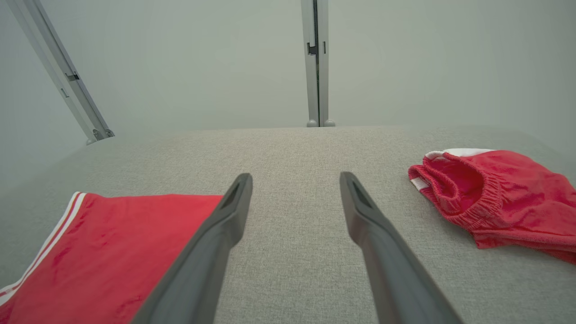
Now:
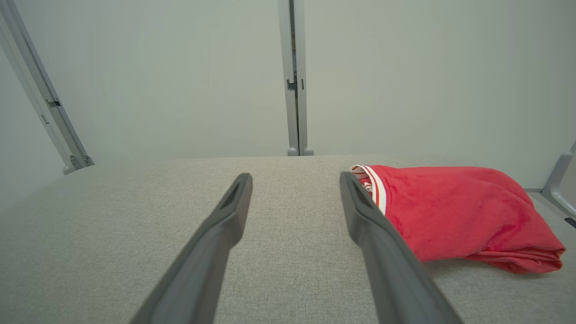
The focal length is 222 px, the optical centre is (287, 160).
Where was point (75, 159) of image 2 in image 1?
[98, 132]
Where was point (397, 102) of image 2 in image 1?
[433, 66]
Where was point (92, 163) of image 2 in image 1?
[112, 135]
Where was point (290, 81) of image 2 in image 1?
[311, 44]
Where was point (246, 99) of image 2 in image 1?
[262, 67]
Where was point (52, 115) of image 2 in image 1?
[72, 89]
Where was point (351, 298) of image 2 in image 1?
hidden
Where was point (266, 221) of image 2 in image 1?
[281, 196]
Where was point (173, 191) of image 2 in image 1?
[184, 162]
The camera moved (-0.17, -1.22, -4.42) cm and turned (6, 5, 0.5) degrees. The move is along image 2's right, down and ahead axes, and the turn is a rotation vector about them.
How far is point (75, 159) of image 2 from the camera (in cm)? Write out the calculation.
Same point in image 1: (98, 132)
Lens distortion: too large to triangulate
Depth ≈ 98.8 cm
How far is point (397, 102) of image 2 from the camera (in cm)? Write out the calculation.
Same point in image 1: (433, 66)
Lens distortion: small
Without the rotation = (433, 66) rotated by (-6, -5, -0.5) degrees = (401, 95)
Disparity in y = 95 - 102 = -7 px, too small to triangulate
Depth ≈ 77.6 cm
